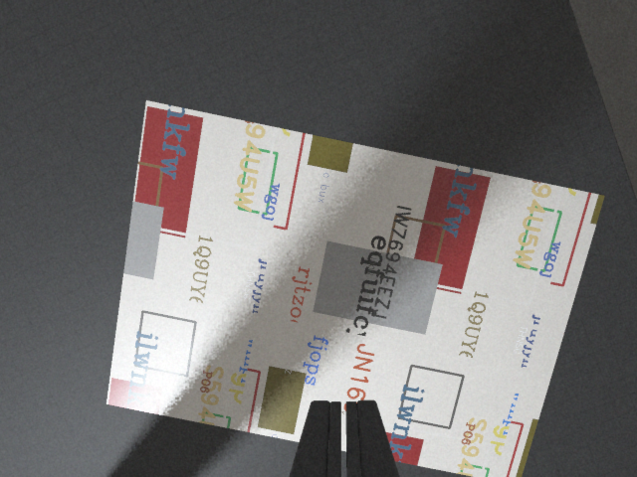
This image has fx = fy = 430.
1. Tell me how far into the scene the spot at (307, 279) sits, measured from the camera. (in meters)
0.284 meters or so.
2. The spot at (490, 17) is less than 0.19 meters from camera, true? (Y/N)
N.
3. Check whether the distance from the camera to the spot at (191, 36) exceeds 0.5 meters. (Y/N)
N.
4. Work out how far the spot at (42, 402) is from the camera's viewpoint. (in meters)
Close to 0.312 meters.
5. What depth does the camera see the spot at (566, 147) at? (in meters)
0.260 meters from the camera.
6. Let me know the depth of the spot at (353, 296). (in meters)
It's roughly 0.284 meters from the lens.
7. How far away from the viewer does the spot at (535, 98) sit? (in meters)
Roughly 0.257 meters from the viewpoint.
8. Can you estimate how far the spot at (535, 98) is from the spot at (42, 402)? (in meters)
Close to 0.390 meters.
